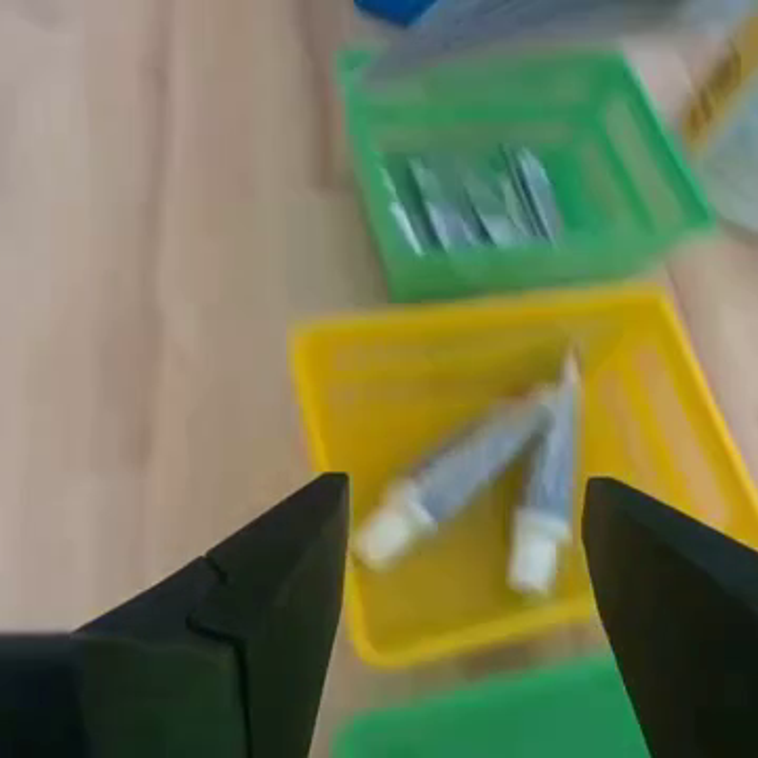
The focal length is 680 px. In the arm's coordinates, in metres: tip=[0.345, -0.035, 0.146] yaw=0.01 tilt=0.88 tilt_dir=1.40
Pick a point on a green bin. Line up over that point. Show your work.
Green bin: at (554, 104)
Spot straight below the gripper: (352, 638)
Error right in the image: about 0.086 m
Error up in the image: about 0.254 m
Image right, in the arm's axes = (cos(yaw), sin(yaw)) = (cos(0.01), sin(0.01)) = (1.000, 0.010)
Image up, in the arm's axes = (-sin(yaw), cos(yaw)) = (-0.010, 1.000)
Move = error right * image right + error up * image up = 0.086 * (1.000, 0.010) + 0.254 * (-0.010, 1.000) = (0.083, 0.255) m
Goal = tip + move = (0.345, -0.035) + (0.083, 0.255) = (0.428, 0.220) m
Distance to move = sqrt(0.083^2 + 0.255^2) = 0.268 m
Lined up before the move (within 0.02 m)? 0.268 >= 0.02, so no
